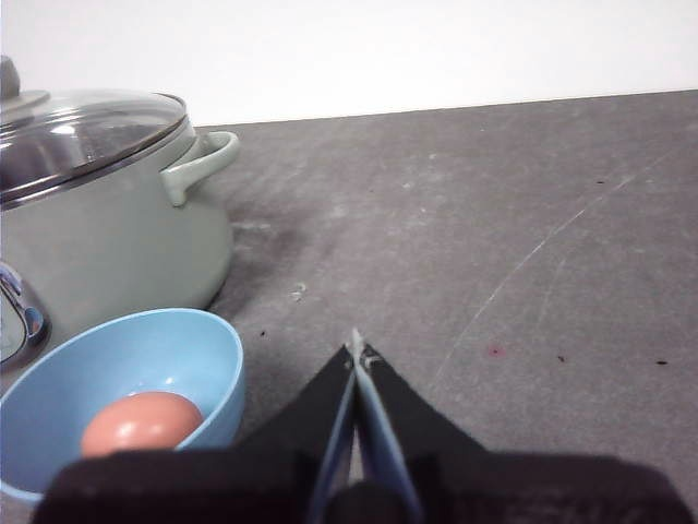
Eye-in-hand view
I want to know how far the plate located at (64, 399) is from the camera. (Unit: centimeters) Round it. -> 27
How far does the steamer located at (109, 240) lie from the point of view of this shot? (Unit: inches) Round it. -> 11
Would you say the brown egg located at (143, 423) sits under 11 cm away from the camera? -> No
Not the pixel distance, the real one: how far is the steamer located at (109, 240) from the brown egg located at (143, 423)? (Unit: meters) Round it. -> 0.11
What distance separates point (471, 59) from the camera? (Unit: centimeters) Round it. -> 70
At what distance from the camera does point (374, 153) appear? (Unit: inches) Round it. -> 25
